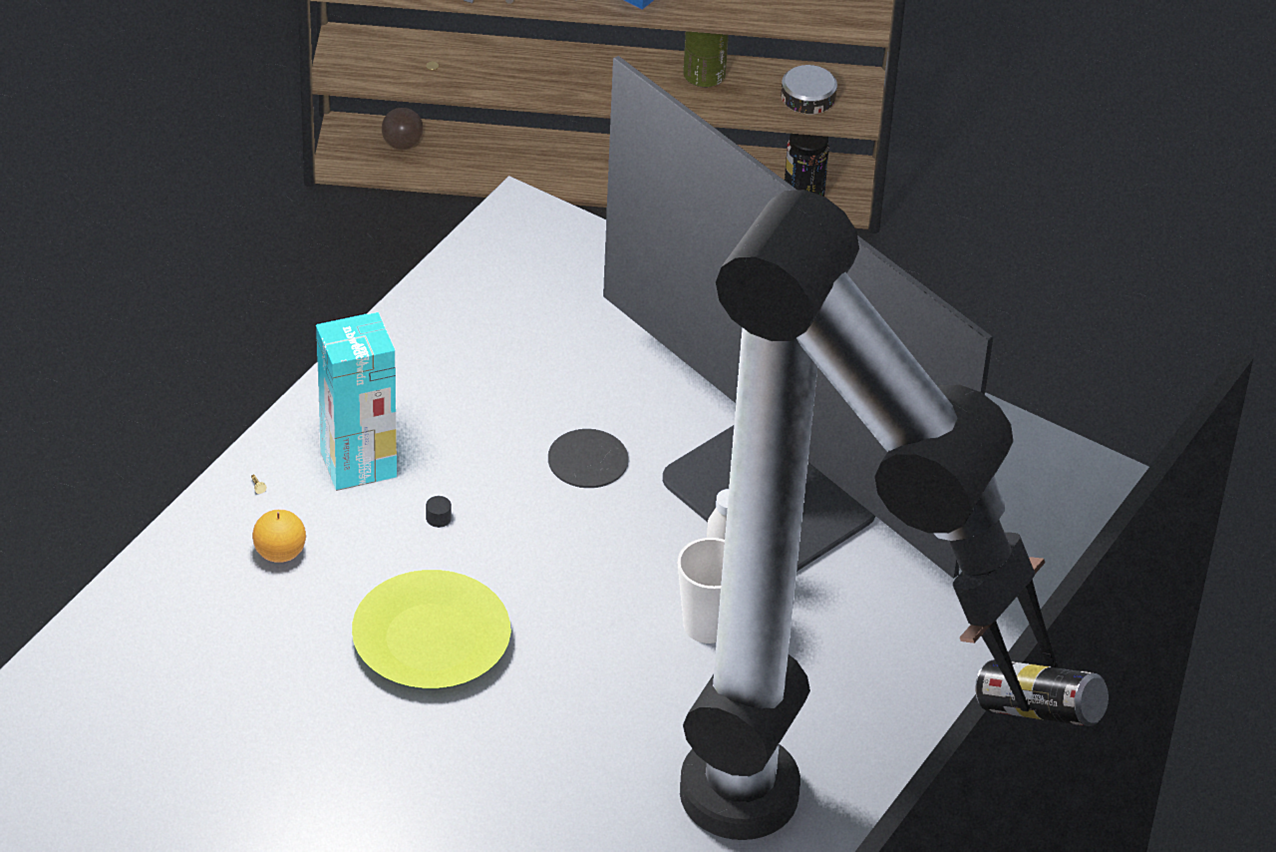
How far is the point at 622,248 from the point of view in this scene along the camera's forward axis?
4342mm

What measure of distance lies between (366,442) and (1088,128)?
2.03 meters

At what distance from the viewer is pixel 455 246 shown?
15.239 ft

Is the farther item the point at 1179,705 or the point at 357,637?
the point at 1179,705

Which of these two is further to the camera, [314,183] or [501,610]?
[314,183]

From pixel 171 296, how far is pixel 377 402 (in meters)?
1.41

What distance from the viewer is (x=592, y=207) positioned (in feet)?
18.96

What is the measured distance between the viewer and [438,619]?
13.756ft

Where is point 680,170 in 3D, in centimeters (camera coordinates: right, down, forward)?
(4.8, -28.9, 416.7)

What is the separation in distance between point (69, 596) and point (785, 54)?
1.62 metres

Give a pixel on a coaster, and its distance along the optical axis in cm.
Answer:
[587,458], 438.3 cm

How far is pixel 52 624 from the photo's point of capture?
4171mm

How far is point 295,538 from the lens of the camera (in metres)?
4.22

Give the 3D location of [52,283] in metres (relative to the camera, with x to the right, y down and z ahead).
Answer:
(-0.892, -0.216, 5.609)

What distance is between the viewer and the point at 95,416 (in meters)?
5.41

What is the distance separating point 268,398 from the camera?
5.45 metres

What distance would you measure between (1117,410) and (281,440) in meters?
1.59

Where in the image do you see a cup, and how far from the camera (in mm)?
[701, 587], 4107 mm

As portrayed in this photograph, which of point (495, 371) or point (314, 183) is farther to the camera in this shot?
point (314, 183)
